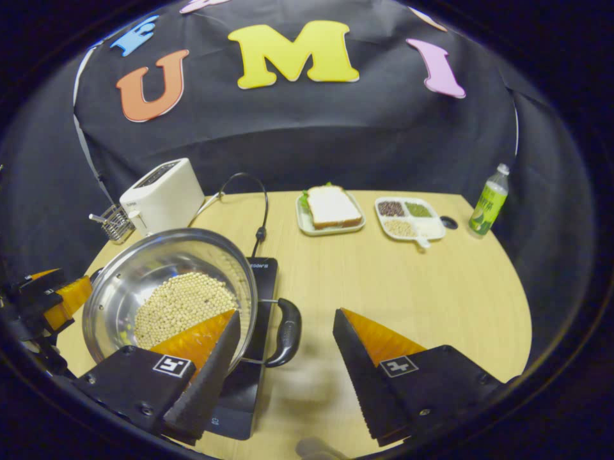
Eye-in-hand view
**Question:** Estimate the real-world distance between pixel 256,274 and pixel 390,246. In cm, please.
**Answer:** ~27.5 centimeters

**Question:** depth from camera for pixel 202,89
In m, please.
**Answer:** ~0.418 meters

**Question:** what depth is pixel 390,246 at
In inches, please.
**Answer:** ~15.9 inches

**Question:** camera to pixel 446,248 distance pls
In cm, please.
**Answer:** ~38.8 centimeters

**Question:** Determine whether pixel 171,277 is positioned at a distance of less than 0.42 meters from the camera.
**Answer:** yes

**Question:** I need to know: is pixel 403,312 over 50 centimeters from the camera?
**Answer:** no

